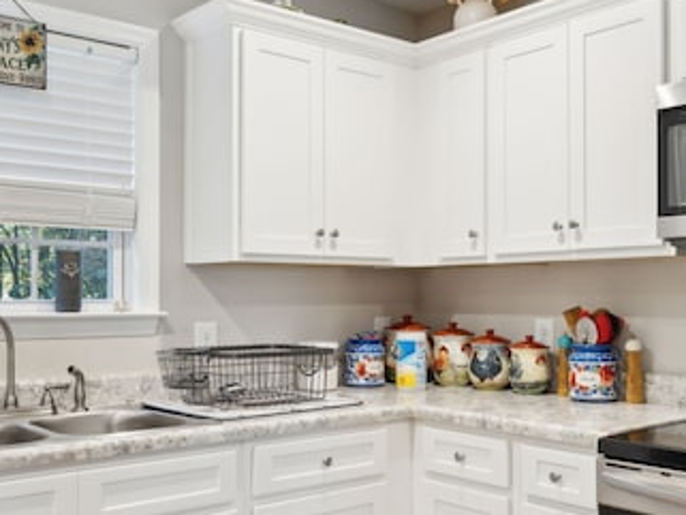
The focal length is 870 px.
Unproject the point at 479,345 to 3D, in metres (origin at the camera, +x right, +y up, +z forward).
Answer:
(0.50, -0.32, 3.16)

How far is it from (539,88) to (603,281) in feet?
2.29

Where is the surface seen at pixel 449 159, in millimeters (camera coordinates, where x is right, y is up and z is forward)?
(389, 353, 3166)

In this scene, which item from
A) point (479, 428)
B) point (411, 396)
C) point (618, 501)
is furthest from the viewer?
point (411, 396)

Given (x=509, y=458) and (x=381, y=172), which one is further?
(x=381, y=172)

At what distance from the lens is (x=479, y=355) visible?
10.3ft

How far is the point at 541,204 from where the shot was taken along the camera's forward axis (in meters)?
2.83

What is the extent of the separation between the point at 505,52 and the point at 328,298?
1138mm

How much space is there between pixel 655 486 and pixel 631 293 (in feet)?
3.33

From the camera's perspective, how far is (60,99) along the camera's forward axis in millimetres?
2826

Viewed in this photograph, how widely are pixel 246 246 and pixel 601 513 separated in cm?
137

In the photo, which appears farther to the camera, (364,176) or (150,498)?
(364,176)

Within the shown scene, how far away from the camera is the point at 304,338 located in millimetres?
3337

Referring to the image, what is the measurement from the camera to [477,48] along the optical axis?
3.08 metres

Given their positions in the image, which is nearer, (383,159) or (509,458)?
(509,458)

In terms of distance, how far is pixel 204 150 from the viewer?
2.98m

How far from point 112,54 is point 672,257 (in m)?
1.92

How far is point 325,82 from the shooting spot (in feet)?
10.1

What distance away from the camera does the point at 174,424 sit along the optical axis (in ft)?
8.37

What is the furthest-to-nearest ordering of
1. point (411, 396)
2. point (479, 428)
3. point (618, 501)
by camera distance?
point (411, 396) → point (479, 428) → point (618, 501)

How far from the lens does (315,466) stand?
252cm

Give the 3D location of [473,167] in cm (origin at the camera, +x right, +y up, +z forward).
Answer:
(46, 31, 307)

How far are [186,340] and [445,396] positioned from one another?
2.98ft
